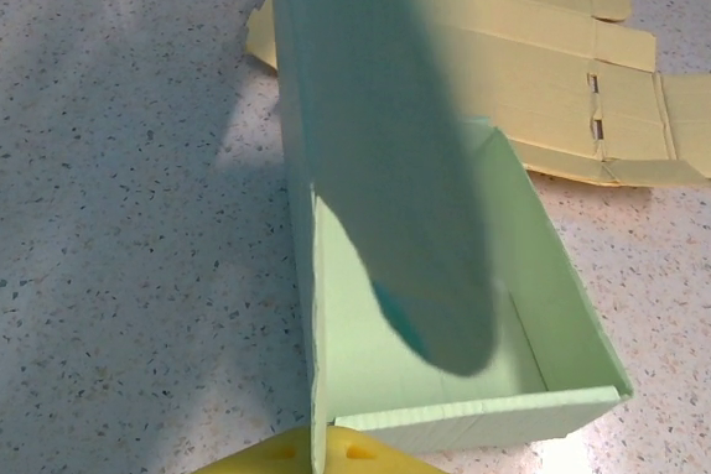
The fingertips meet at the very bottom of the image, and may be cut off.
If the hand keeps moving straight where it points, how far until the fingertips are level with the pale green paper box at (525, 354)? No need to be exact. 11 centimeters from the fingertips.
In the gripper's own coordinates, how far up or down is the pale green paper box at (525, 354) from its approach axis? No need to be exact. You'd move 5 centimeters down.
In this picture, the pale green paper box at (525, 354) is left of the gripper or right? My answer: right.
